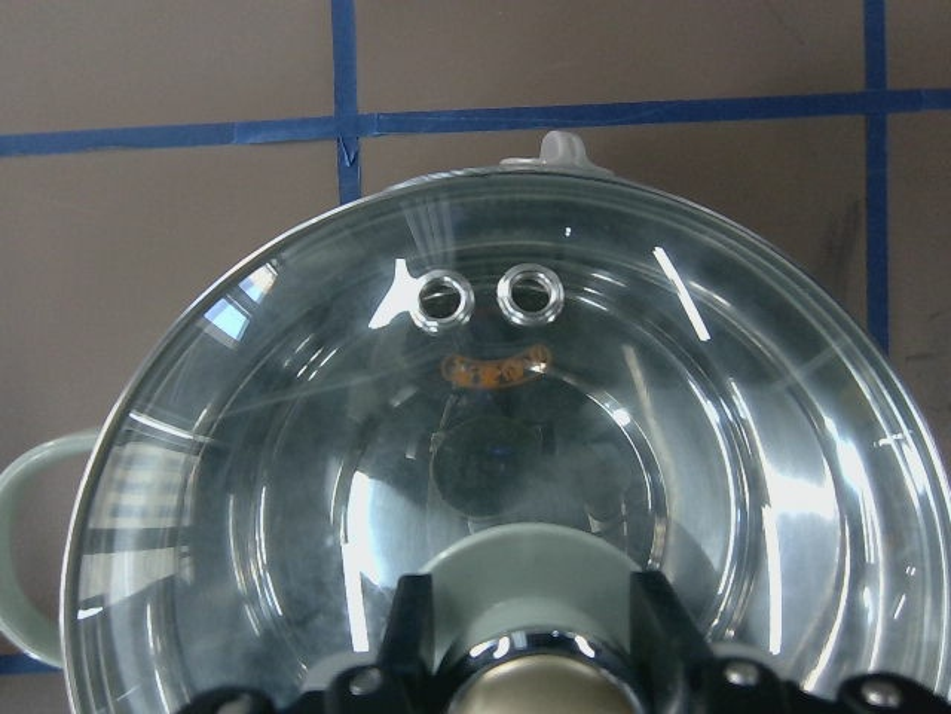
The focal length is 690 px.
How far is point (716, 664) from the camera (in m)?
0.112
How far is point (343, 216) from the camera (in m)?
0.176
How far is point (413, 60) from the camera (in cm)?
30.7
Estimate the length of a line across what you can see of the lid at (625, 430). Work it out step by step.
Actual size ~ 21.1 cm
Edges: (101, 443), (921, 423)
Size in pixels = sqrt((921 - 101)**2 + (443 - 423)**2) = 820 px
